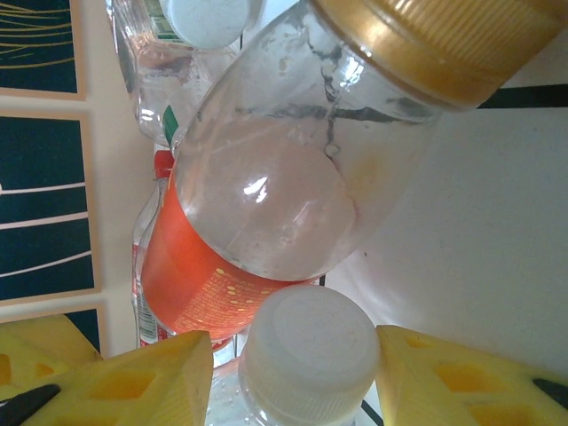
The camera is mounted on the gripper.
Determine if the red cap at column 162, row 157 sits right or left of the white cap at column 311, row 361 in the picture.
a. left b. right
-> a
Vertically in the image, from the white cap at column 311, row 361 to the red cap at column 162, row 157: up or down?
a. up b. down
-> a
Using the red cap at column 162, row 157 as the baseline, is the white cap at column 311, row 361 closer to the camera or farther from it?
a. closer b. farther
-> a
